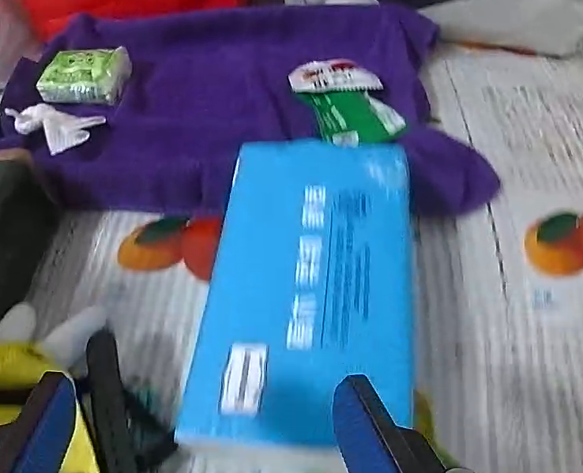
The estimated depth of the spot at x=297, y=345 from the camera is 178 mm.
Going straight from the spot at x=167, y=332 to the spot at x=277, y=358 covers 100 mm.
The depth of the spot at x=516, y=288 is 248 mm.
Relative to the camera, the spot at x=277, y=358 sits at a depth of 176 mm.
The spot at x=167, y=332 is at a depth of 254 mm.
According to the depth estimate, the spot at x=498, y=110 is 340 mm from the camera.
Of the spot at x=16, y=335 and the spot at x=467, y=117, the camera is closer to the spot at x=16, y=335.
